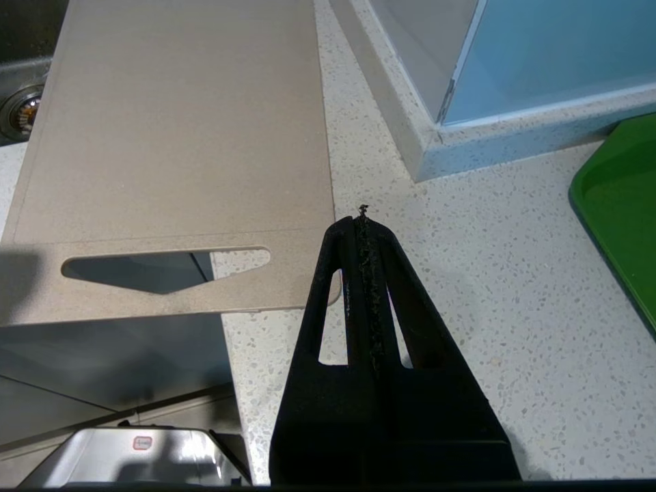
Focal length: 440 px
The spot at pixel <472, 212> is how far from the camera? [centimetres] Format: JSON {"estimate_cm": 35.6}
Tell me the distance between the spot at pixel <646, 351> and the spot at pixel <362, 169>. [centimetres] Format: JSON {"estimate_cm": 24.4}
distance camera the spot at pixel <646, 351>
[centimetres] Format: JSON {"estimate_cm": 30.8}
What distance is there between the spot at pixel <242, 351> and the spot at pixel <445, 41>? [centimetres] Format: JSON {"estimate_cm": 24.7}
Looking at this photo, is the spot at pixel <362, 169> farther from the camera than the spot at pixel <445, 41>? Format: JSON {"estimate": true}
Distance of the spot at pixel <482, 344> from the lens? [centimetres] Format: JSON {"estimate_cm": 30.5}
